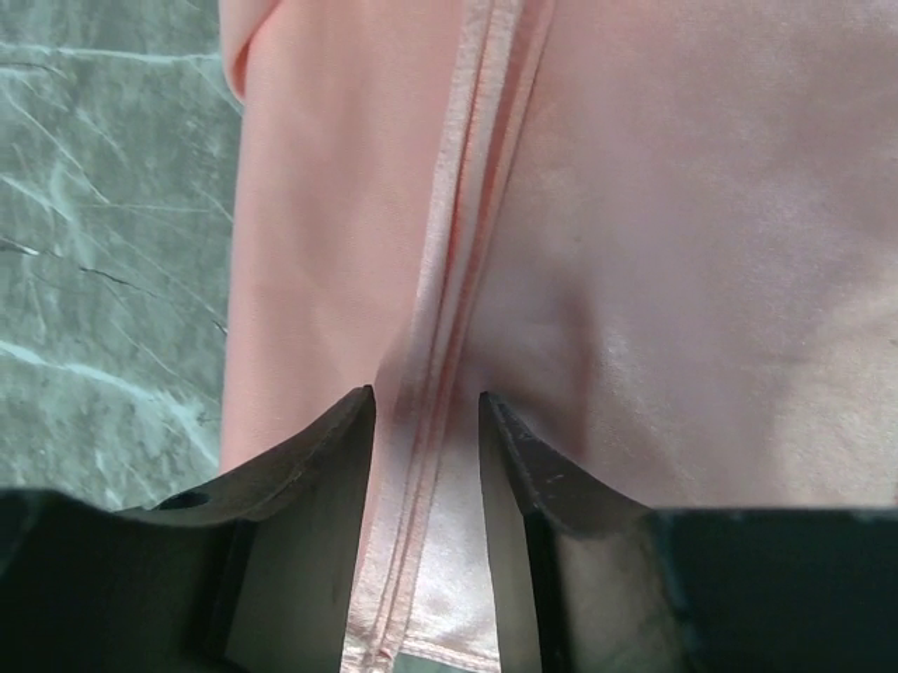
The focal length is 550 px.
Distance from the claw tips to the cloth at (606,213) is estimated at 3 inches.
